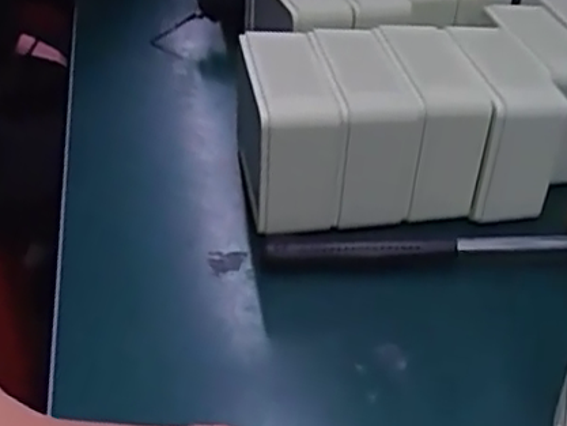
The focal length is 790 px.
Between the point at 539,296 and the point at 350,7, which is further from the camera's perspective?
the point at 350,7

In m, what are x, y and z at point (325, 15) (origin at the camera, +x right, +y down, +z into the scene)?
(0.037, -0.171, 0.690)

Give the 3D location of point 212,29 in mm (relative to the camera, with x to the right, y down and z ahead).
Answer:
(-75, -195, 849)

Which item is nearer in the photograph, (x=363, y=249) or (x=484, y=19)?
(x=363, y=249)

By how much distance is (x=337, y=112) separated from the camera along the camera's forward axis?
52.7cm

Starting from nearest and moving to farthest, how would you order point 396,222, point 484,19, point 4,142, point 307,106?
point 307,106
point 396,222
point 484,19
point 4,142

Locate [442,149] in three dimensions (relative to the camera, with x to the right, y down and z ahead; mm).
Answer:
(118, -47, 583)

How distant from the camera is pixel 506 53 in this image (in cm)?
62.3

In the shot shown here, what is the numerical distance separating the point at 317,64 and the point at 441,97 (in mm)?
93

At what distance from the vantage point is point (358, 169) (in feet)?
1.834

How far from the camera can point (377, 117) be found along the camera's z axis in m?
0.548

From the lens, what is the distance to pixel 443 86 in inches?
22.33

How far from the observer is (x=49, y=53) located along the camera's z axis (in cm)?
105.1

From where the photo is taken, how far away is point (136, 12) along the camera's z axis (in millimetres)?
921

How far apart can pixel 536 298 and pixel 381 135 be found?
0.159 m

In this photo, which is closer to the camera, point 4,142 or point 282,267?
point 282,267

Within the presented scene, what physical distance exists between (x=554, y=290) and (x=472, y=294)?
0.057 m

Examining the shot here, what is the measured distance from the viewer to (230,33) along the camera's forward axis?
0.819 meters

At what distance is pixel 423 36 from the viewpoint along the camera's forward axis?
636 millimetres

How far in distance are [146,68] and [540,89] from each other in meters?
0.460

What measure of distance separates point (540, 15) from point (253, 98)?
0.300 metres

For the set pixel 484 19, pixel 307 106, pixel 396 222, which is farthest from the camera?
pixel 484 19

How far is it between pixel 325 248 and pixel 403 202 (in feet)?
0.237
